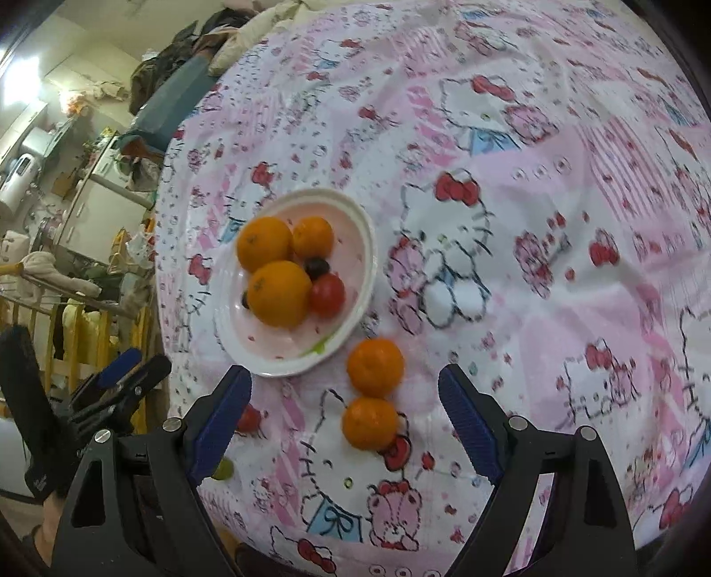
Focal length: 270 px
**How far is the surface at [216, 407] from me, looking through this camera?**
81 mm

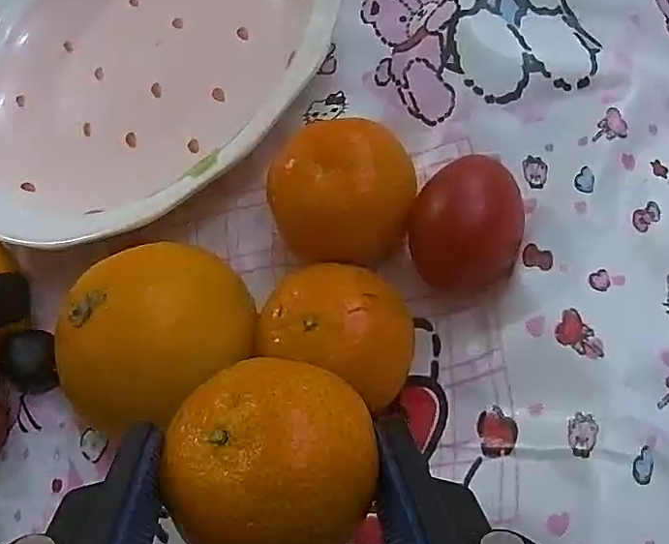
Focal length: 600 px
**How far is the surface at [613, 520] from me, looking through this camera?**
119 mm

